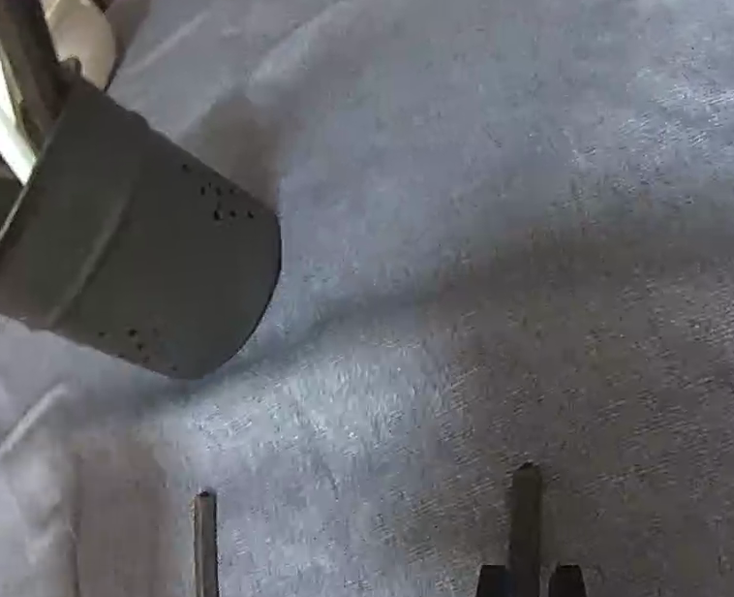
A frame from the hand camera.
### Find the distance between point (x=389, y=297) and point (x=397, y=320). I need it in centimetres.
Around 1.1 centimeters.

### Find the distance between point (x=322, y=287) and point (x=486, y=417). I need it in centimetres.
Around 8.9 centimeters.

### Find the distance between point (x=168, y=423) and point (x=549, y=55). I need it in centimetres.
Around 22.7 centimeters.

